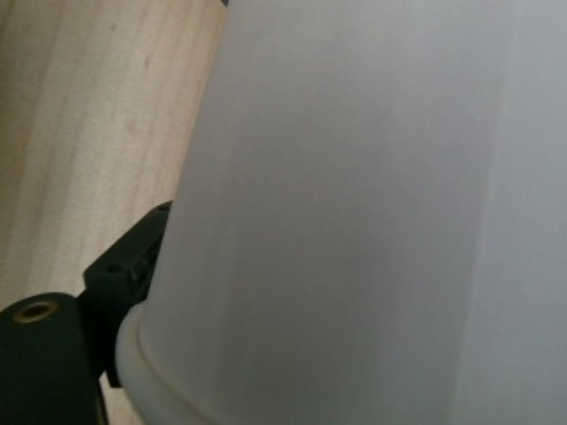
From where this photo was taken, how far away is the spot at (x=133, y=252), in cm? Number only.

8.0

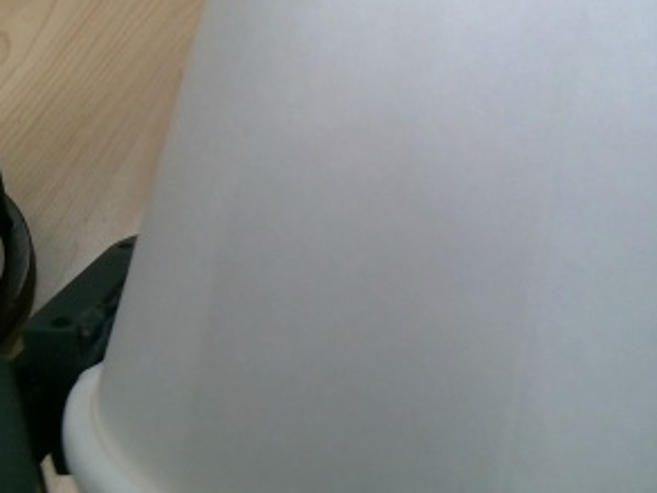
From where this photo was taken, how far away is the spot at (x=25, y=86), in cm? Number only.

25.0

